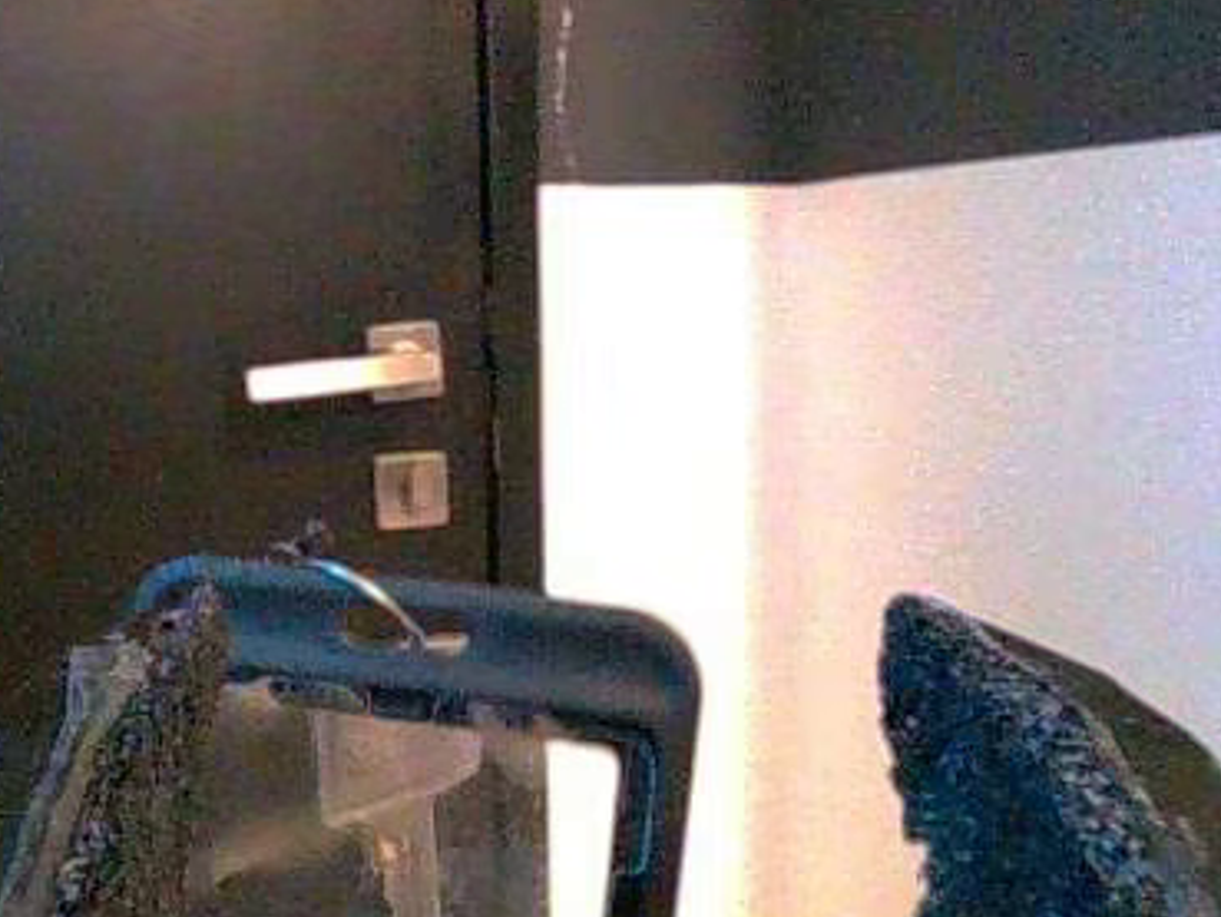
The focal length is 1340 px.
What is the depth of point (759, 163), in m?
0.958
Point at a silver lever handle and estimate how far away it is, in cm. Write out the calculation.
Pixel: (402, 369)
Edges: (245, 377), (442, 357)
Size in the image = √((442 − 245)² + (377 − 357)²) = 198 px
True size ≈ 13.2 cm
Depth = focal length × true size / size in the image = 1340 × 13.2 / 198 = 89.3 cm
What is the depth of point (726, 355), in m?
0.966
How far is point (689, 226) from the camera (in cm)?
94.8
